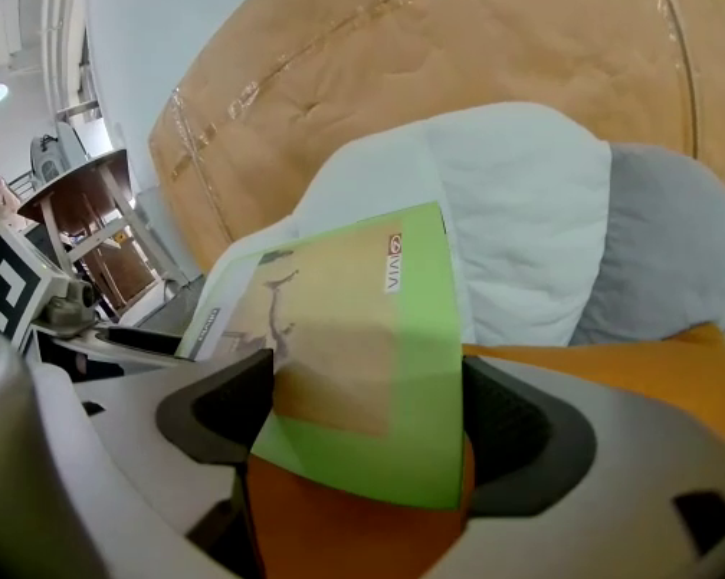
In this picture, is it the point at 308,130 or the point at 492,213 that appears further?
the point at 308,130

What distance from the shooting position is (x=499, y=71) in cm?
18.2

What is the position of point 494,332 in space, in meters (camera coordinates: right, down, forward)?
(0.147, 0.053, 0.224)

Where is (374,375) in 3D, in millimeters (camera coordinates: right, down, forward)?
(6, 41, 103)

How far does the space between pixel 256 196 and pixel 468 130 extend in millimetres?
523

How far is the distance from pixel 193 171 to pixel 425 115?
73.4cm

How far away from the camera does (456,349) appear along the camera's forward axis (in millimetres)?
93

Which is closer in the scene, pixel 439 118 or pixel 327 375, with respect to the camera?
pixel 327 375

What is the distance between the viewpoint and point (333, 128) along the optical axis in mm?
341

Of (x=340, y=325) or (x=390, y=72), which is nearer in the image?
(x=340, y=325)

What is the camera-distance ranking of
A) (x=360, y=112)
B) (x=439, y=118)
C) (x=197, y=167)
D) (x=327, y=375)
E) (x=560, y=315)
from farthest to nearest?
1. (x=197, y=167)
2. (x=360, y=112)
3. (x=439, y=118)
4. (x=560, y=315)
5. (x=327, y=375)

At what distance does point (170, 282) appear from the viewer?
0.899 metres

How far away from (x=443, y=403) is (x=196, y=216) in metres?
0.942

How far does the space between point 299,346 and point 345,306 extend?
1.37 inches

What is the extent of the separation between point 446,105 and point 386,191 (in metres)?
0.190

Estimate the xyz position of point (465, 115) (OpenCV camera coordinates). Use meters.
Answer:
(0.134, -0.219, 0.207)

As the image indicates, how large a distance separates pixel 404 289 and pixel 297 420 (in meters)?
0.090

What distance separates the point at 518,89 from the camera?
7.45 inches

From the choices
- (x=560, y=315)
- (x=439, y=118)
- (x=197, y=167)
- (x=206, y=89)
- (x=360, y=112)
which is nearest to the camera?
(x=560, y=315)

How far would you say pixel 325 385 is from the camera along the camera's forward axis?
109mm

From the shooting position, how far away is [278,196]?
489 millimetres

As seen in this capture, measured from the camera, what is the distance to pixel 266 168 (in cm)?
45.2

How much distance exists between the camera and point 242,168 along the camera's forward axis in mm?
477
